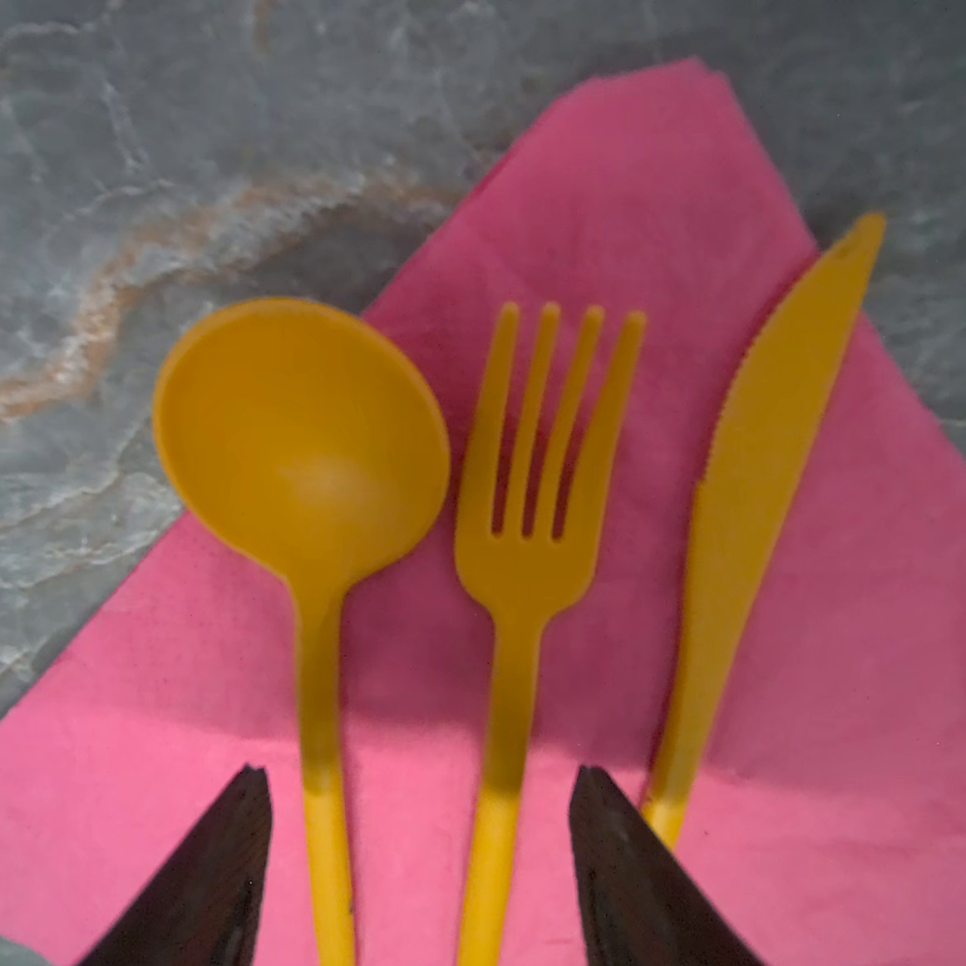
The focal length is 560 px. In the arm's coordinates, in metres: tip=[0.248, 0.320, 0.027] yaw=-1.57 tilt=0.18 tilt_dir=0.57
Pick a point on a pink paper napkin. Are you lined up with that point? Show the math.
Pink paper napkin: at (908, 734)
Spot straight below the gripper: (419, 745)
Offset right in the image ≈ 0.085 m
Offset up in the image ≈ 0.008 m
Image right, in the arm's axes = (cos(yaw), sin(yaw)) = (cos(-1.57), sin(-1.57)) = (0.001, -1.000)
Image up, in the arm's axes = (-sin(yaw), cos(yaw)) = (1.000, 0.001)
Move = offset right * image right + offset up * image up = 0.085 * (0.001, -1.000) + 0.008 * (1.000, 0.001) = (0.008, -0.085) m
Goal = tip + move = (0.248, 0.320) + (0.008, -0.085) = (0.256, 0.235) m
Length of the move = sqrt(0.008^2 + (-0.085)^2) = 0.085 m
Lined up (within 0.02 m)? 0.085 >= 0.02, so no
